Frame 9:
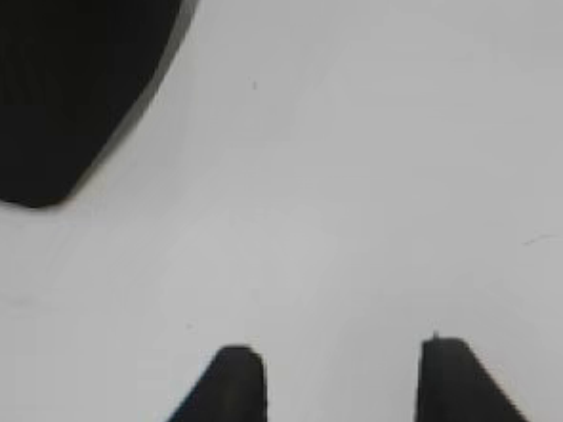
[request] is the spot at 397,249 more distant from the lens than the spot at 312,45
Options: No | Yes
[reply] No
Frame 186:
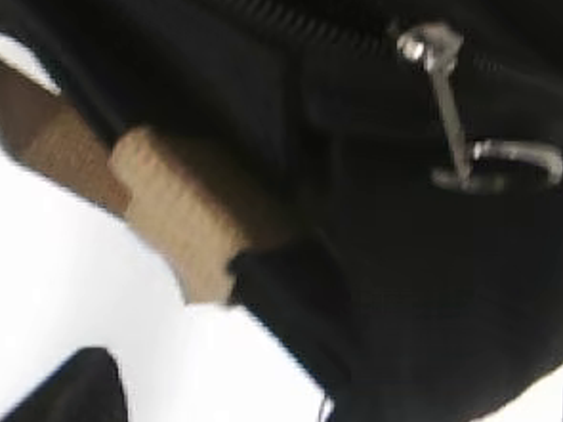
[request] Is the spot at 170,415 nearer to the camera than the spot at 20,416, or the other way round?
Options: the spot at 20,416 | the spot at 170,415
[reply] the spot at 20,416
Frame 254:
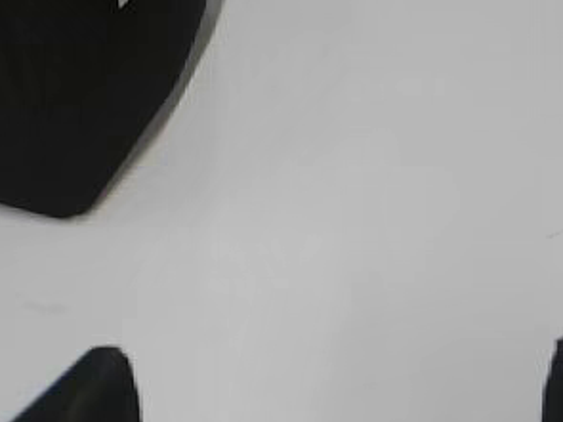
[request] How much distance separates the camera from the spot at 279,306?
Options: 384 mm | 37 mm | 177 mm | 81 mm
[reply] 384 mm
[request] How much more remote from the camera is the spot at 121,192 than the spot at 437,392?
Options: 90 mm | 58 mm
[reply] 58 mm
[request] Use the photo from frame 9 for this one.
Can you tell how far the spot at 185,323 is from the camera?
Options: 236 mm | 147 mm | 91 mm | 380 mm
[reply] 380 mm
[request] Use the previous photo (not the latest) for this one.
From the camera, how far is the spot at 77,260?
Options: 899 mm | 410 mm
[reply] 410 mm
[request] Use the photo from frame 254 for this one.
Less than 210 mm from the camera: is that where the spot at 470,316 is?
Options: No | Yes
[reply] No
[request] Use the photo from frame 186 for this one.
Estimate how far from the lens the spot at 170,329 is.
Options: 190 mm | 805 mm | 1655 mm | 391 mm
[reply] 391 mm
